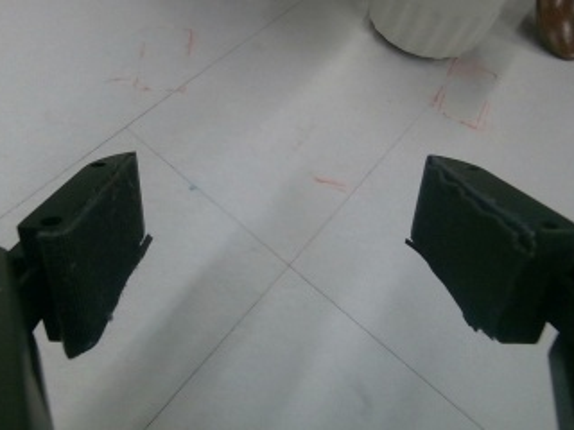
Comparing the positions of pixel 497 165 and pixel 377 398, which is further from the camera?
pixel 497 165

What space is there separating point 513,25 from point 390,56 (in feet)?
0.280

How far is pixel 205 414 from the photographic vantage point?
0.395 ft

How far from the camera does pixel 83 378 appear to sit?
11.8 cm

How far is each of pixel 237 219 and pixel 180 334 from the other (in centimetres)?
4.8

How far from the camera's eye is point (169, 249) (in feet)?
0.469

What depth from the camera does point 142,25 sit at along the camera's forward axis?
7.58 inches

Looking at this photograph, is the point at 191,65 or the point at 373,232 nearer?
the point at 373,232

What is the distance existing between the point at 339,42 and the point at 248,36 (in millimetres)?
49

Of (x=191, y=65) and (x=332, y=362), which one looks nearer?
(x=332, y=362)

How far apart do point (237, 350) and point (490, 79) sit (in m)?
0.188

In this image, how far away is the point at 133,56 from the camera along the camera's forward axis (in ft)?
0.600

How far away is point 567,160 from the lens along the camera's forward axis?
195 mm

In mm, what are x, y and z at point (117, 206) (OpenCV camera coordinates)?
(-40, -2, 90)

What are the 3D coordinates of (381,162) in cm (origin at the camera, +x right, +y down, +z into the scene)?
(4.1, -2.4, 17.8)

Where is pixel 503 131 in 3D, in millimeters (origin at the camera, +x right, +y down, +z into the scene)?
(104, -40, 197)

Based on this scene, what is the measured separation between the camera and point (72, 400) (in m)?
0.115

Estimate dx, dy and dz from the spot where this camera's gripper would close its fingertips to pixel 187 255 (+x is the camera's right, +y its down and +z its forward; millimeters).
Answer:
(-33, 20, 35)

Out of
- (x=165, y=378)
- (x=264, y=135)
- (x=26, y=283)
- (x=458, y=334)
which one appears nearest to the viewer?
(x=26, y=283)

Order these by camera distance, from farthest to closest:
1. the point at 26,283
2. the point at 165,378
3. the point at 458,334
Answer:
the point at 458,334, the point at 165,378, the point at 26,283

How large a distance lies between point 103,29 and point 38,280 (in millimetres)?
164

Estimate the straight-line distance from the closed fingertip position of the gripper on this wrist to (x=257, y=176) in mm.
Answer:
58

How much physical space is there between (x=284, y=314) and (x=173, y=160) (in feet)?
0.256

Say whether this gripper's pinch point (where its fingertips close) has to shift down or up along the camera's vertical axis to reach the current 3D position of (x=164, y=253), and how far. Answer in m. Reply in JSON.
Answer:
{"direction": "down", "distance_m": 0.019}

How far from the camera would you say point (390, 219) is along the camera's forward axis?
0.541ft

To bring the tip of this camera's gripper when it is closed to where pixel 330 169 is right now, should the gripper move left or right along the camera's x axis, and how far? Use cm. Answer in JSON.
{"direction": "right", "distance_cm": 2.3}

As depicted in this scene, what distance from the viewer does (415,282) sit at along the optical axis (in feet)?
0.505
